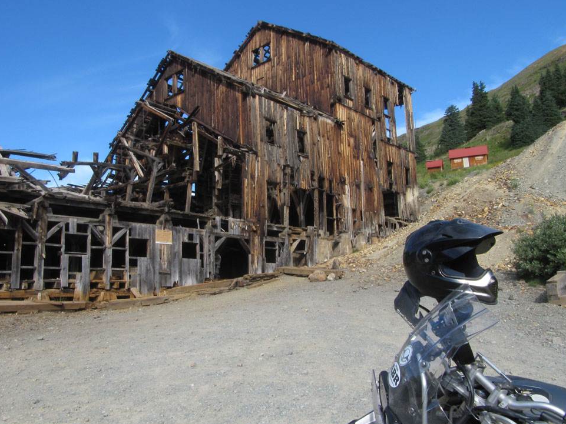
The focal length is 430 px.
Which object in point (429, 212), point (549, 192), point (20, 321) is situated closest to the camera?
point (20, 321)

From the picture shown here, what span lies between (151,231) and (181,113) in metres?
10.1

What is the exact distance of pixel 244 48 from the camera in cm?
2987

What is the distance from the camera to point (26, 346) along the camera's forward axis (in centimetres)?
944

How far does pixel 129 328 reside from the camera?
440 inches

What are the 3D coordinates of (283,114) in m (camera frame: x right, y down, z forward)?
(0.03, -5.04, 22.31)

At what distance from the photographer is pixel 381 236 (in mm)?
26512

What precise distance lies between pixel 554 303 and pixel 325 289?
285 inches

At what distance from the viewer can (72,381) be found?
6861 mm

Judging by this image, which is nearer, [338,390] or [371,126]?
[338,390]

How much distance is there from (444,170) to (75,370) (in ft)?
162

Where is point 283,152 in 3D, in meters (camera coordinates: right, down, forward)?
(0.03, -3.02, 21.76)

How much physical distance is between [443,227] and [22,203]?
14.8 metres

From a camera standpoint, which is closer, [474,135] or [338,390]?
[338,390]

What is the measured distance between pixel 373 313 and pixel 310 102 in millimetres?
17633

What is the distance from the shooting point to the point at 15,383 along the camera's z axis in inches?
271

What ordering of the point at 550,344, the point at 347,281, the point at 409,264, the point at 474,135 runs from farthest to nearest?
the point at 474,135 > the point at 347,281 > the point at 550,344 > the point at 409,264

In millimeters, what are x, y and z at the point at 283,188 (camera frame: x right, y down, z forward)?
(28, -1168, 21403)

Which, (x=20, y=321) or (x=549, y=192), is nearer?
(x=20, y=321)

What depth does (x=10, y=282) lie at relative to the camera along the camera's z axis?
13.0 meters

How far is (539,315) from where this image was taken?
33.5 feet

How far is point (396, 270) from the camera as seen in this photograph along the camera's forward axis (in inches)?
690

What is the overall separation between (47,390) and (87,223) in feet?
29.6
